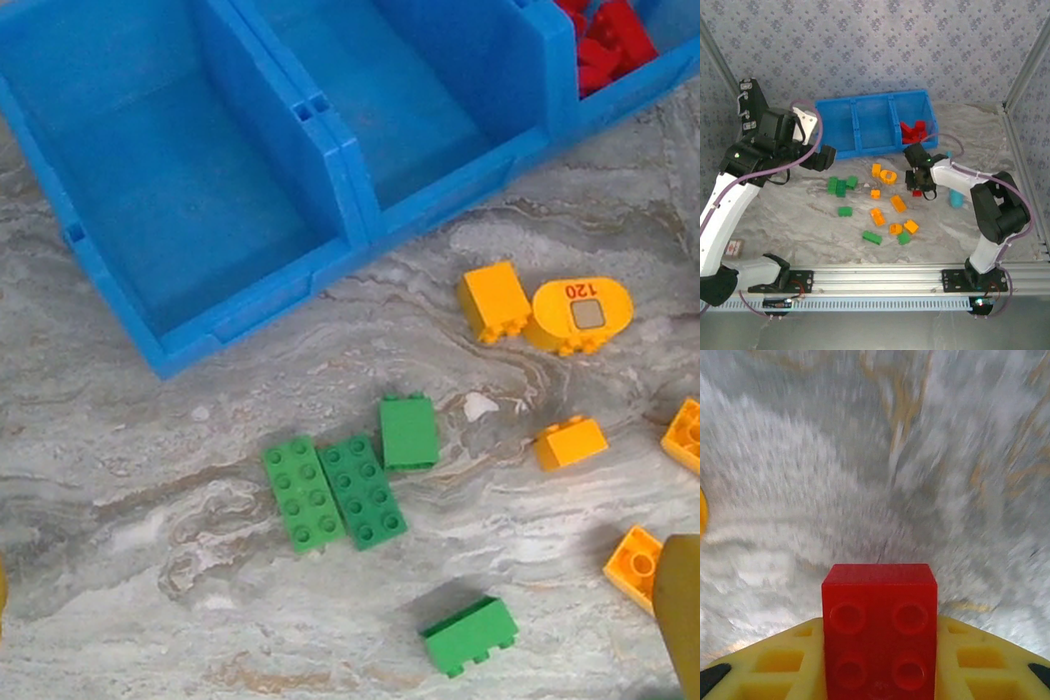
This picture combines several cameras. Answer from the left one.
Input: To get my fingers lined up with the blue bin at pixel (258, 290), which way and how far do I move sideways, in cm? Tell me briefly.
Output: 3.9 centimeters left, roughly.
Input: Is the blue bin at pixel (258, 290) beyond where the jaws end up after a 51 centimeters advance along their pointing direction? (Y/N)
Output: N
